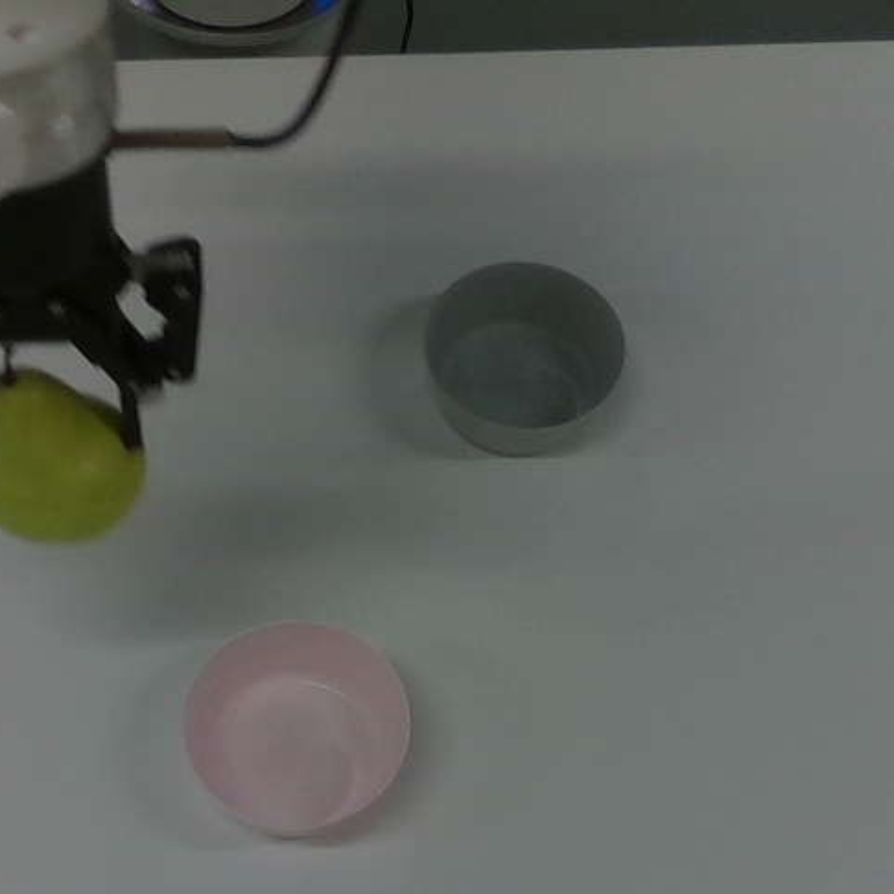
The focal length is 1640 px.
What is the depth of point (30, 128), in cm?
54.6
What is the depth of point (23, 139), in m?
0.548
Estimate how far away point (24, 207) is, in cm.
58.0
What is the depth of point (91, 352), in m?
0.669
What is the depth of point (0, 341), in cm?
66.8
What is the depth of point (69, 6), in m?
0.525
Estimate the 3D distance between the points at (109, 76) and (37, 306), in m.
0.114
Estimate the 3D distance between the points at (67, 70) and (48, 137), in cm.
2.4
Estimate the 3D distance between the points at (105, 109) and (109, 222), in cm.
6.1
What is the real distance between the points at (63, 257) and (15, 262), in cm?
1.8
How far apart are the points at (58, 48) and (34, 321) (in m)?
0.146
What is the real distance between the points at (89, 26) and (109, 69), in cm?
2.7
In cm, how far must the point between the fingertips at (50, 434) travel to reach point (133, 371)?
6.7
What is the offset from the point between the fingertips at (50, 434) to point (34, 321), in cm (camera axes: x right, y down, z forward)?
0.8, -3.5, -7.4
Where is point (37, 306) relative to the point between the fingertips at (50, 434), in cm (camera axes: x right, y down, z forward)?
1.1, -3.9, -8.1
